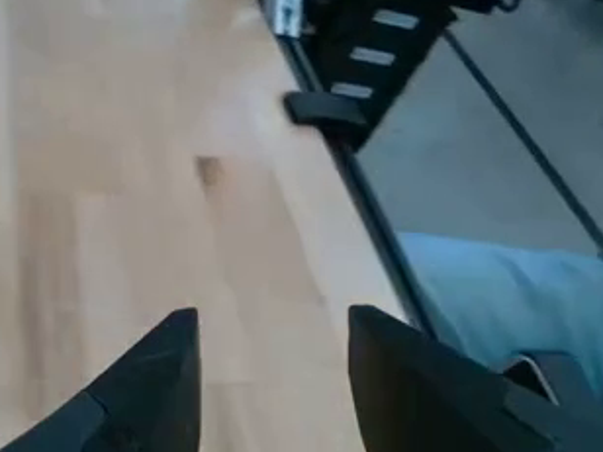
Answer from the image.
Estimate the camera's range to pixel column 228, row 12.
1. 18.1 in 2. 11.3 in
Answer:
1
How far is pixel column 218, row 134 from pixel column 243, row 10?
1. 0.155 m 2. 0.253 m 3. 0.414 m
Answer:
1
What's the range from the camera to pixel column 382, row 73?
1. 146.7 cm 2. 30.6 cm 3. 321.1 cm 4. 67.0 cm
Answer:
4
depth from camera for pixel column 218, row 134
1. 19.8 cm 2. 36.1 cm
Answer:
2
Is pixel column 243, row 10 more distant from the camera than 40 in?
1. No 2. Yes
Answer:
1
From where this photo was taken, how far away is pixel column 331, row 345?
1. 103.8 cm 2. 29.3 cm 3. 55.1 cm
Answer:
2
